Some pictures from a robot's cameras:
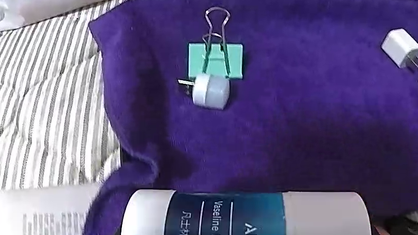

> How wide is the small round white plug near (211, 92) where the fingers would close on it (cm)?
Approximately 2.6 centimetres.
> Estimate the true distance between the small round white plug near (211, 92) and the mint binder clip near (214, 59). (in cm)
Just about 3.7 centimetres.
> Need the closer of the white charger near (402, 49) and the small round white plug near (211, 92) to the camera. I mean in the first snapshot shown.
The small round white plug, by the look of it.
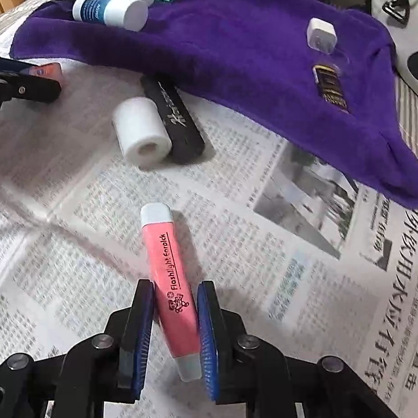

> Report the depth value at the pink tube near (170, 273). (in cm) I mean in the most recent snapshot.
Around 12.1 centimetres.
